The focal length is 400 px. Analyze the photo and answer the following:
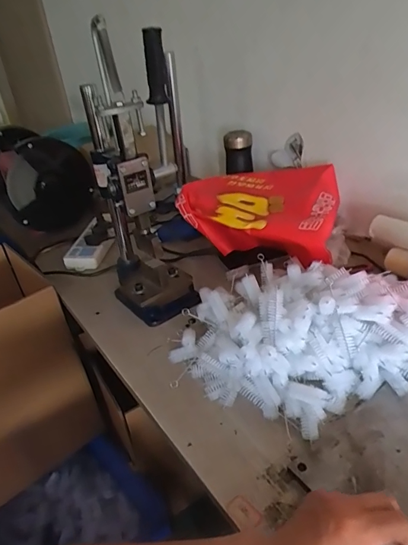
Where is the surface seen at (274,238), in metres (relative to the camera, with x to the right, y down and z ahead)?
(0.132, -0.063, 0.757)

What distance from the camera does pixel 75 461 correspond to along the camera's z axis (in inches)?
45.49

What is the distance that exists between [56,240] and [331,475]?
87.8 cm

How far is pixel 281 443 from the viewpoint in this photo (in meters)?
0.491

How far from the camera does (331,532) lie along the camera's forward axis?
32.5 cm

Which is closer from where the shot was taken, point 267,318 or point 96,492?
point 267,318

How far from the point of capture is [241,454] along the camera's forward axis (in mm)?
492

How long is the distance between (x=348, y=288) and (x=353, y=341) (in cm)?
7.6

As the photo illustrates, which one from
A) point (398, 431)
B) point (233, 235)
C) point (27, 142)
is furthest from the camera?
point (27, 142)

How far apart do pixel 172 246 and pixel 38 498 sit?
77.8 centimetres

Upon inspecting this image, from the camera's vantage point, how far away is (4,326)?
2.548 ft

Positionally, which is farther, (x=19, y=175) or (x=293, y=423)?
(x=19, y=175)

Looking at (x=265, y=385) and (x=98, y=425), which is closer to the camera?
(x=265, y=385)

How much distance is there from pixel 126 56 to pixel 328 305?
1.714 ft

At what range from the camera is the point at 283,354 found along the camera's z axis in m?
0.515

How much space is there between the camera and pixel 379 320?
1.716ft

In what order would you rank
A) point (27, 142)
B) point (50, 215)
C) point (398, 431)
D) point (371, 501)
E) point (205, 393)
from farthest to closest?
point (50, 215), point (27, 142), point (205, 393), point (398, 431), point (371, 501)

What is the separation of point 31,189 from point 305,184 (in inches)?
26.89

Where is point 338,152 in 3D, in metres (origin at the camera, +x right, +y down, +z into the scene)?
(0.313, -0.279, 0.935)

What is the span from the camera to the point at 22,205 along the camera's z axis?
105.6 cm

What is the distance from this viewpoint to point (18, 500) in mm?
1095

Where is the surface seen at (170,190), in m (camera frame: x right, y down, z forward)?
(-0.100, -0.246, 1.207)

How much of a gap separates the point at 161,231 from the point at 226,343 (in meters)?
0.521
